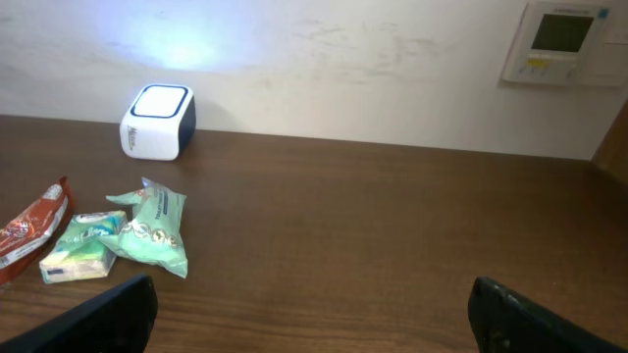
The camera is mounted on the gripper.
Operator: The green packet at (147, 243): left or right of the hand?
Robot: Left.
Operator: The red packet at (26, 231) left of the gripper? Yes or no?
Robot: Yes.
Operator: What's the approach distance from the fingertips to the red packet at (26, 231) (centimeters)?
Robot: 18.1 centimeters.
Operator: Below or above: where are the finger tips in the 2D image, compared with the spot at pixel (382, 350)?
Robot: Above.
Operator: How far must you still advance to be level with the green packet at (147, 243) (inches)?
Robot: 6.7 inches.
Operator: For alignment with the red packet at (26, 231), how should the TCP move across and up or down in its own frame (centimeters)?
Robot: 27.7 centimeters to the left; 10.6 centimeters down.
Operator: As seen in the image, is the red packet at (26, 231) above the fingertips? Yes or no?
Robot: Yes.
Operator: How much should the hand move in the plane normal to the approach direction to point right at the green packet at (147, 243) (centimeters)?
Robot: 15.4 centimeters to the left; 11.0 centimeters down.
